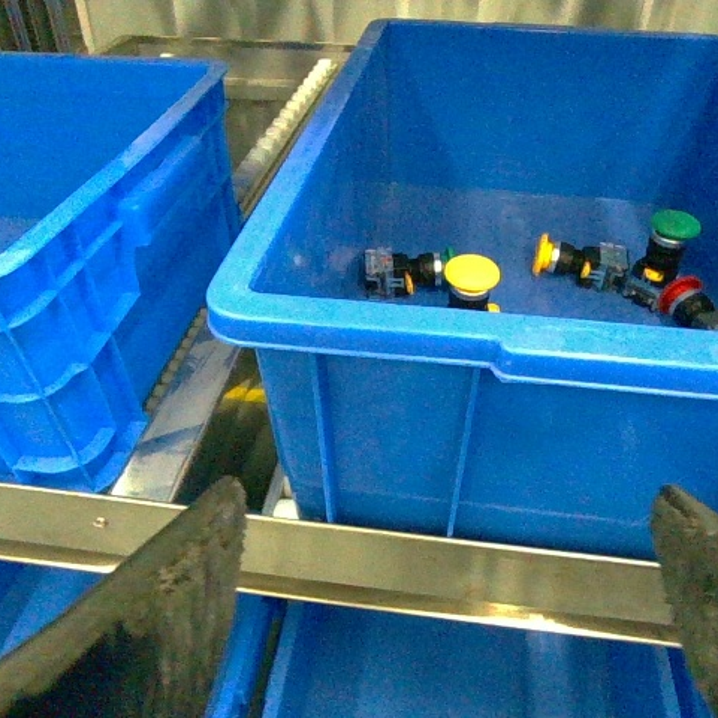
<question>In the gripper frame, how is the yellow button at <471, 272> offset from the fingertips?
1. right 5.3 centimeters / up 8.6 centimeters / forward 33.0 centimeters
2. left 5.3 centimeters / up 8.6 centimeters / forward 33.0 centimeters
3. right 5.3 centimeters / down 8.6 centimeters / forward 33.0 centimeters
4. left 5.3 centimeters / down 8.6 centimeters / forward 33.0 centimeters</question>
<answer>3.</answer>
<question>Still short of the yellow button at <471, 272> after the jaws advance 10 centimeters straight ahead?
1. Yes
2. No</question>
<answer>1.</answer>
